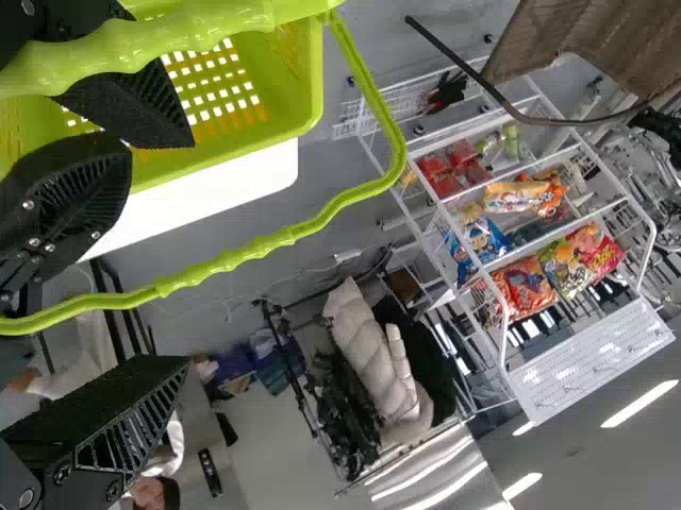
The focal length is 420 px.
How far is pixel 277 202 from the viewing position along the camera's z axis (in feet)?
7.739

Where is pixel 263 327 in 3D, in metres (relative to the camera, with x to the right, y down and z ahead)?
(-0.723, 0.731, 3.969)

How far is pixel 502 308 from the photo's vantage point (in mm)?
1370

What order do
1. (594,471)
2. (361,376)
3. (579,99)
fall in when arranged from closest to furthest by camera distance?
1. (579,99)
2. (361,376)
3. (594,471)

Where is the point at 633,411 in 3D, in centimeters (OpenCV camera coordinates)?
(379.5, 208.2, 534.0)

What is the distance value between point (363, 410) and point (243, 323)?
126.9 centimetres

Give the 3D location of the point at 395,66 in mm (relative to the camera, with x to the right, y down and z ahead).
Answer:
(232, -772, 1737)

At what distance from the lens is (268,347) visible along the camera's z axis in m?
4.056

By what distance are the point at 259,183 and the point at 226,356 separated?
11.741ft

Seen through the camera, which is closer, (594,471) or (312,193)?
(312,193)

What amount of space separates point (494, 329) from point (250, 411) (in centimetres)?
365.8

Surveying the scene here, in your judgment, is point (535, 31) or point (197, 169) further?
point (535, 31)

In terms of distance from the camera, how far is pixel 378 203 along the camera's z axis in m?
2.902

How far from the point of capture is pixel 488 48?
6.261 ft

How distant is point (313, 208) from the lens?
2580 millimetres

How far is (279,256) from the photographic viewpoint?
2909 millimetres

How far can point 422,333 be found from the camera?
333.8cm

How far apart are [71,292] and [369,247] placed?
2128 millimetres

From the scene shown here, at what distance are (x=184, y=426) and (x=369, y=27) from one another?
129.13 inches

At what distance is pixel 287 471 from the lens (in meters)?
4.271

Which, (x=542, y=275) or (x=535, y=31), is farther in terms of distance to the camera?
(x=542, y=275)

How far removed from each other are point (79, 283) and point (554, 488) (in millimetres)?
5094

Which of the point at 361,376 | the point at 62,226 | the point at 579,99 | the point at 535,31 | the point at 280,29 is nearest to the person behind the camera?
the point at 62,226
